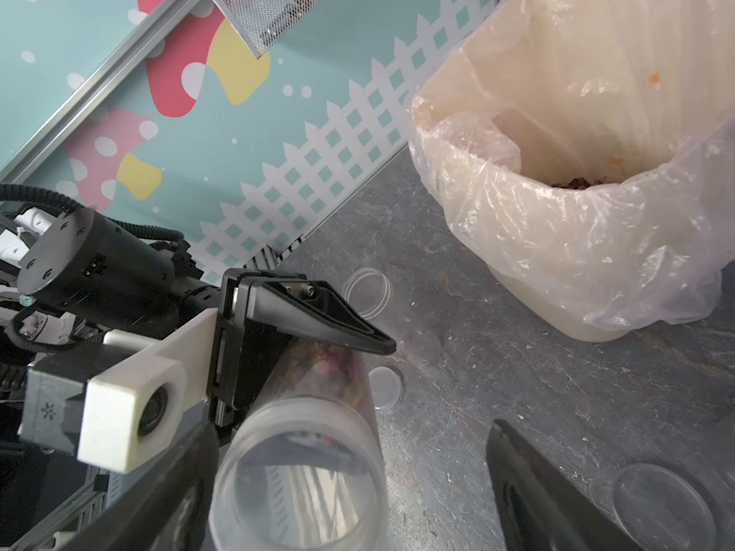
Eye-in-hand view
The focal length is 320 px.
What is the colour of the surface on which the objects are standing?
Dark grey

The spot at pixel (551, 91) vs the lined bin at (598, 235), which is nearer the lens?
the lined bin at (598, 235)

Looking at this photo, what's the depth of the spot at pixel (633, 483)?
31 centimeters

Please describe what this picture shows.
A black robotic gripper holds a clear cylindrical container near a bin lined with a plastic bag, with other clear items on the surface and a colourful patterned wall behind.

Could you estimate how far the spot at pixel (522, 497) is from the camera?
8 centimeters

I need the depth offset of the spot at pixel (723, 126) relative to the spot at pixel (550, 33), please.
-15 centimeters

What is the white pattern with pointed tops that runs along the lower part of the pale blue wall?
It is a depiction of a white picket fence.

